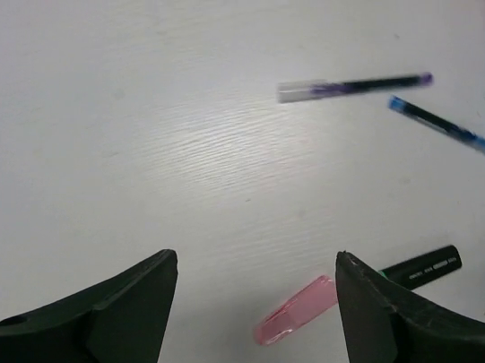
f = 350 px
> Tell me whether the pink highlighter at (316, 298) is left or right of the end effector.
Right, I think.
> If we only count the gripper's forward direction, how far is the pink highlighter at (316, 298) from the fingertips (cm)?
6.1 centimeters in the pointing direction.
